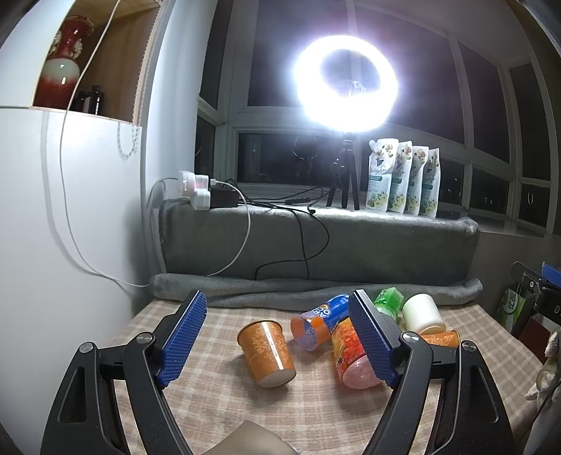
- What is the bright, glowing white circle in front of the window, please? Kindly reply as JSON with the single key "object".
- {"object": "ring light"}
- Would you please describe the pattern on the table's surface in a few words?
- A checked pattern
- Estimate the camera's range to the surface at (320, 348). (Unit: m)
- 0.329 m
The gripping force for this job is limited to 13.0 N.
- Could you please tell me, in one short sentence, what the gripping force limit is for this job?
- The gripping force limit is 13.0 N.
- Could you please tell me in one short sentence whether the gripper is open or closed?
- The gripper is open.
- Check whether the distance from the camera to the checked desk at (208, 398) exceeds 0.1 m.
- Yep
